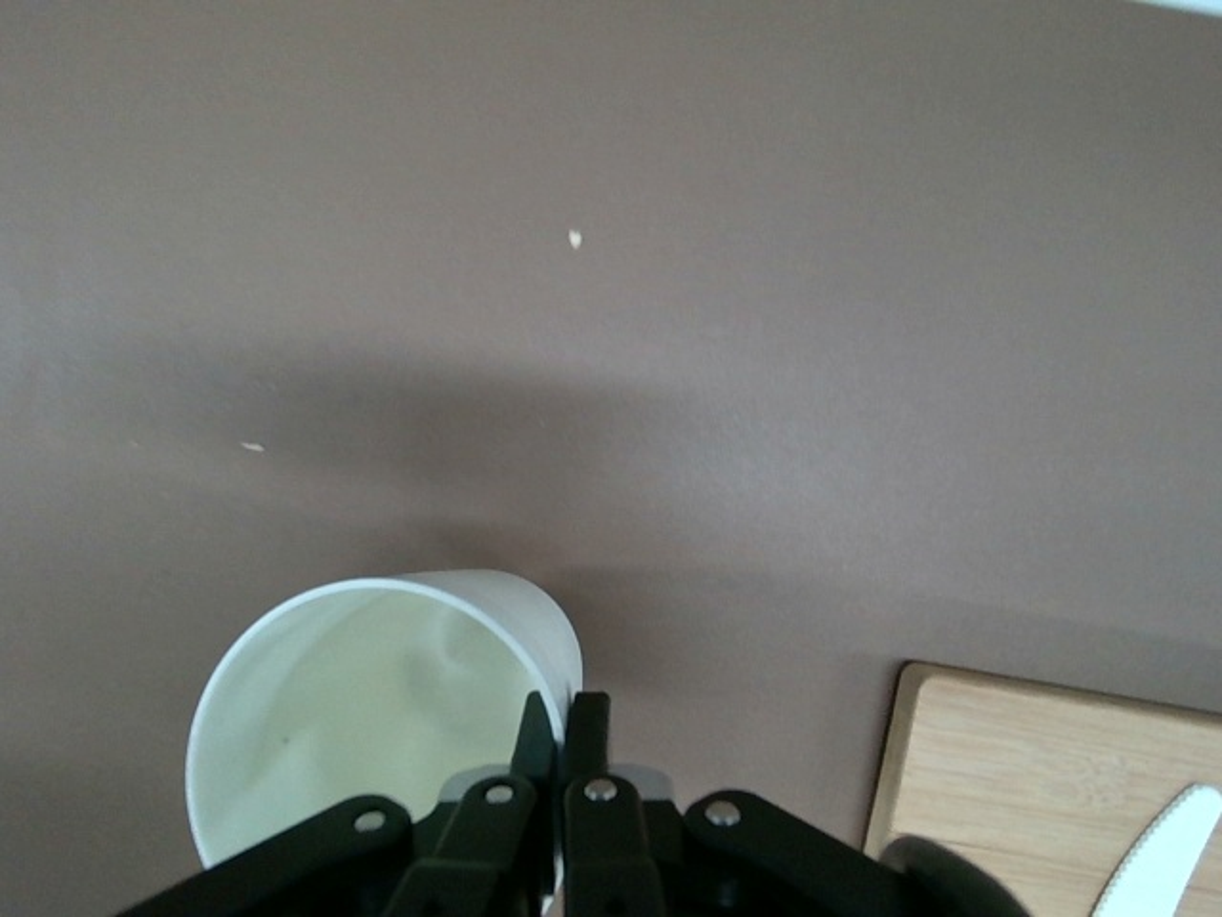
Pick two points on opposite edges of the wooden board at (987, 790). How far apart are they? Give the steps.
Physical size ≈ 8.6 cm
Edge pixels: (880, 771), (1149, 820)
Apparent size = √((1149 - 880)² + (820 - 771)²) = 273 px
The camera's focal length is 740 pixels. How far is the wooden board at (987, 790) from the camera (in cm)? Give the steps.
Depth = focal length · physical size / apparent size = 740 · 8.6 / 273 = 23.3 cm
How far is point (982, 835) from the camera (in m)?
0.237
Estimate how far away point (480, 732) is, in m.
0.222
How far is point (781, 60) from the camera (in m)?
0.243
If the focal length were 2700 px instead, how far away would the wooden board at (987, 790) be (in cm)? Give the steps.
Depth = focal length · physical size / apparent size = 2700 · 8.6 / 273 = 85.1 cm
